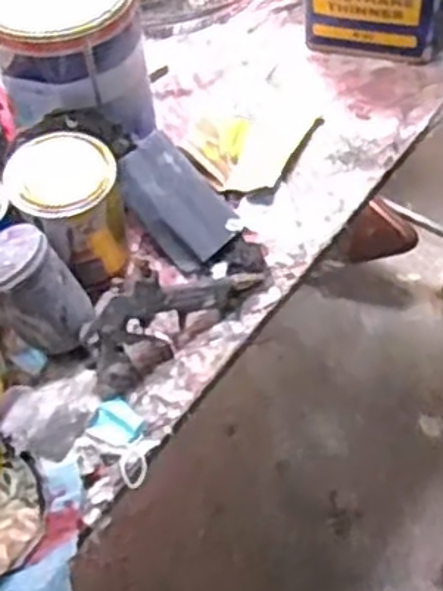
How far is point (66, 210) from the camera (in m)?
0.87
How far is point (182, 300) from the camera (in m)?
0.88
